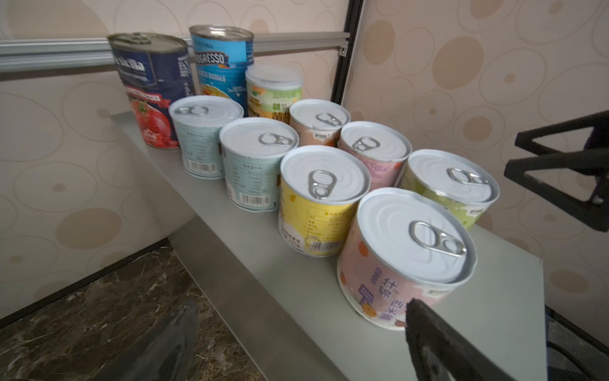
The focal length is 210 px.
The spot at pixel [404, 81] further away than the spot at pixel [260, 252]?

yes

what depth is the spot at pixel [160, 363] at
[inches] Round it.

approximately 3 in

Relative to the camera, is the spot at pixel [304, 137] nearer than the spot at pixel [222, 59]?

yes

